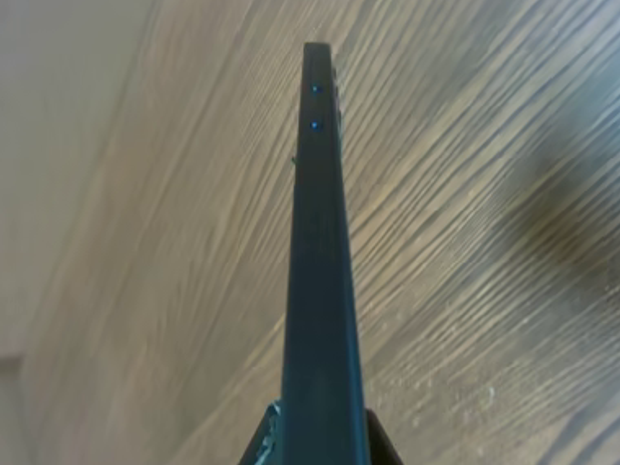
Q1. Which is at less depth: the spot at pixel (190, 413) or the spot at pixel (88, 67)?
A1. The spot at pixel (190, 413)

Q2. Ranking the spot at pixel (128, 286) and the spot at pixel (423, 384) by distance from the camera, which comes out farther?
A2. The spot at pixel (128, 286)

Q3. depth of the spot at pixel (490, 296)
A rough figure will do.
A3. Approximately 11 in

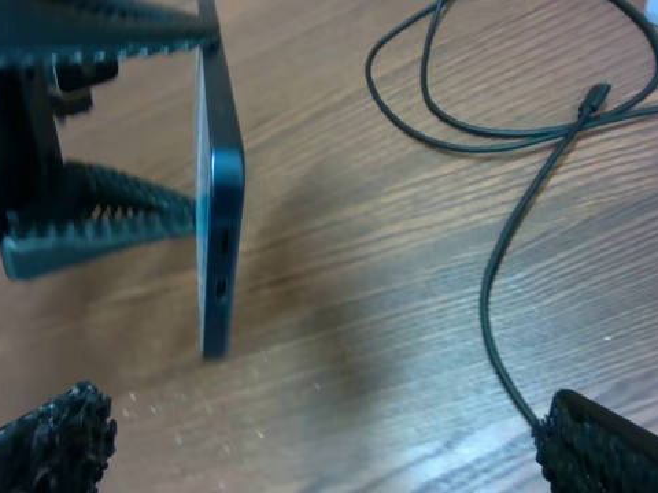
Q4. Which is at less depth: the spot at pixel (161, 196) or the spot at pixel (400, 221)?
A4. The spot at pixel (161, 196)

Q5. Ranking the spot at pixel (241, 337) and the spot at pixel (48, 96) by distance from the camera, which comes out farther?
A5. The spot at pixel (241, 337)

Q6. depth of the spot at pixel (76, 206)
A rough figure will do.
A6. Approximately 8 in

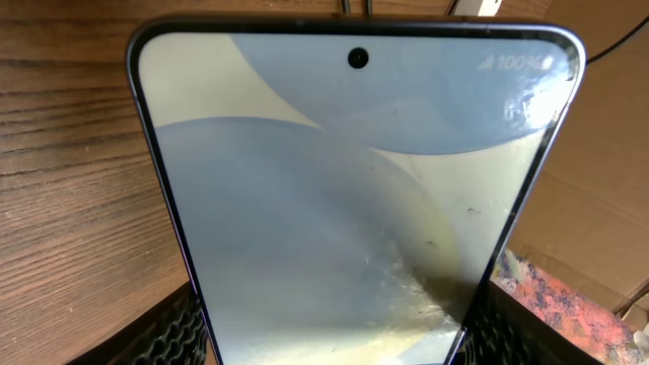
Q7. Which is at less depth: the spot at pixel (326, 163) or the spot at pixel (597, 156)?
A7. The spot at pixel (326, 163)

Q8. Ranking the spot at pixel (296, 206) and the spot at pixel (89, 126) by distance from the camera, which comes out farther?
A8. The spot at pixel (89, 126)

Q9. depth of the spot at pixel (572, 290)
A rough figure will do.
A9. Approximately 30 in

